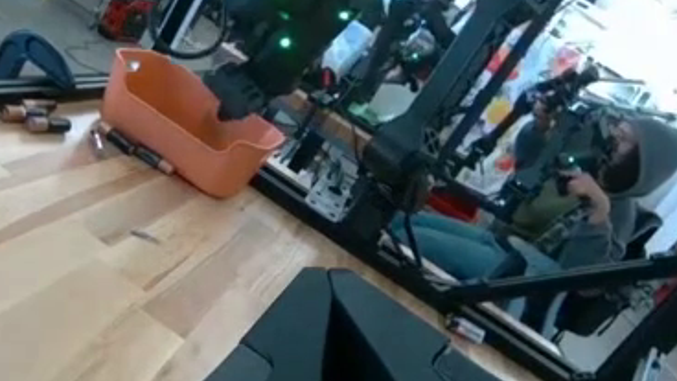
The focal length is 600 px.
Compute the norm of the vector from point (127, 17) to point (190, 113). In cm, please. Just about 433.1 cm.
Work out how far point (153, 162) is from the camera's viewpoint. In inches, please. About 25.0 in.
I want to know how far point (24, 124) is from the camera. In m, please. Close to 0.533 m.
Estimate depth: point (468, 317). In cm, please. It's about 76.7 cm away.
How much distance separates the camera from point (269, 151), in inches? It's about 26.8 in away.
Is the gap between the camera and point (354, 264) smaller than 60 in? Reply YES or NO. YES
